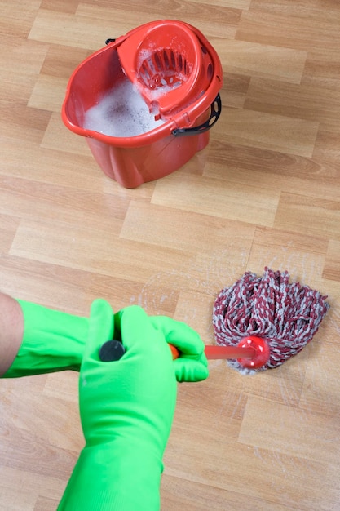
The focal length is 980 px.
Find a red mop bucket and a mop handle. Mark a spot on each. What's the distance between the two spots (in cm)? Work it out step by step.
Red mop bucket: at (163, 94), depth ≈ 187.6 cm
Mop handle: at (240, 352), depth ≈ 173.4 cm
Difference across the image ≈ 50.0 cm
Depth difference = 187.6 - 173.4 = 14.2 cm
Distance = √(difference across the image² + depth difference²) = √(50.0² + 14.2²) = 52.0 cm
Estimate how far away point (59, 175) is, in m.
2.012
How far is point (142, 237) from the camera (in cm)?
194.7
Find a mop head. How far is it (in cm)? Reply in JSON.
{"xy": [268, 315], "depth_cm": 181.2}
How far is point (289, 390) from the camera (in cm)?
182.5
